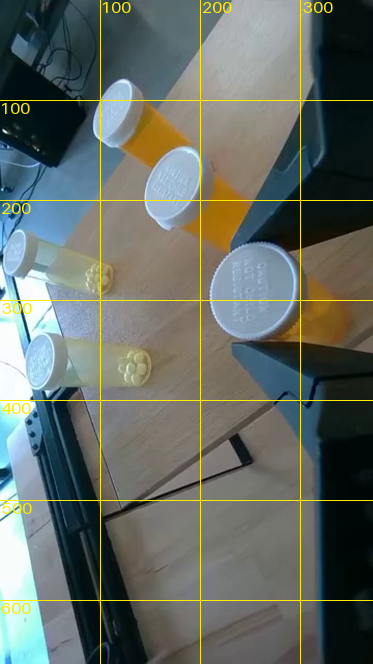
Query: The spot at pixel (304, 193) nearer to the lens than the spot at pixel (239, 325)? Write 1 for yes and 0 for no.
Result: 1
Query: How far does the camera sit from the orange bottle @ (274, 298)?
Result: 8.6cm
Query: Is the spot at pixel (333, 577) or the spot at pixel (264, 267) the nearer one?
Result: the spot at pixel (333, 577)
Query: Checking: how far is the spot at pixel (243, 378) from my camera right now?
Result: 15.4cm
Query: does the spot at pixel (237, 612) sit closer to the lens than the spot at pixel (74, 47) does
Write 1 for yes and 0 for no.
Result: 1
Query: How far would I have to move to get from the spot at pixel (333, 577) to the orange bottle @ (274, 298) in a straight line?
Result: 6.2cm
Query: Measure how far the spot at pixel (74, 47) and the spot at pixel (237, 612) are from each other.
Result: 331.3cm
